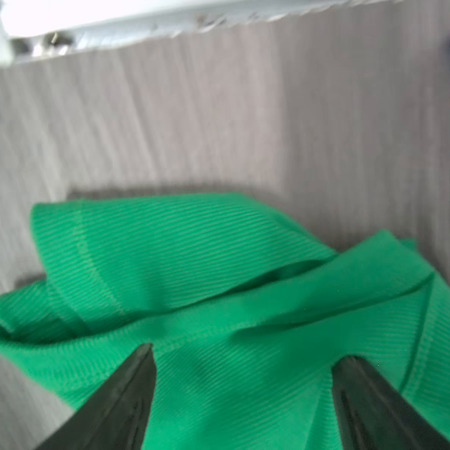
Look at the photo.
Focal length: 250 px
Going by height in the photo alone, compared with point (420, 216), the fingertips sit lower.
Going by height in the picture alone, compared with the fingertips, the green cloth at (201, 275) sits higher.
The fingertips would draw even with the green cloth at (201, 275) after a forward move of 2 cm.
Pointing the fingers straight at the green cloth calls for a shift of 1 cm to the left and 2 cm up.
